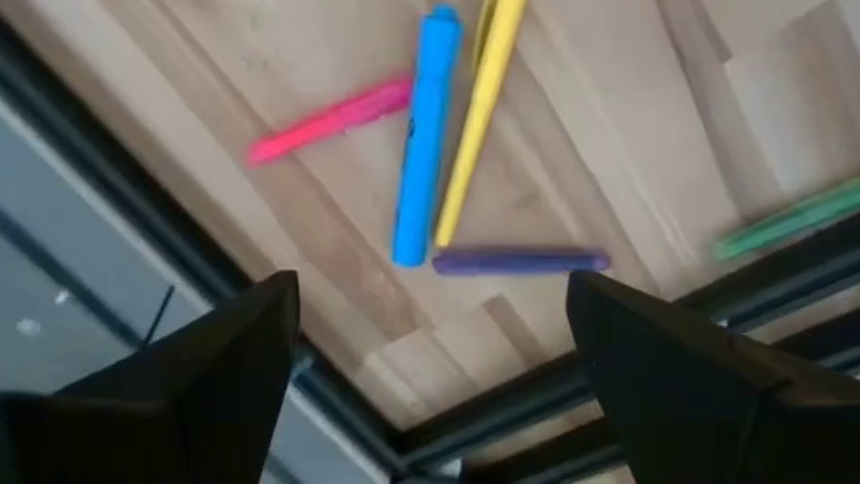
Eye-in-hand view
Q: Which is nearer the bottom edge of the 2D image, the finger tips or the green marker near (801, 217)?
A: The finger tips are nearer the bottom of the 2D image than the green marker near (801, 217).
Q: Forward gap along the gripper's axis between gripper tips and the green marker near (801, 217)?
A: 124 millimeters from the fingertips.
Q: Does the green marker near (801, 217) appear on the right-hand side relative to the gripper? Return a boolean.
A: true
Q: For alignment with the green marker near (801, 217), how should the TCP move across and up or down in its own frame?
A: It's 183 millimeters to the right and 29 millimeters down.
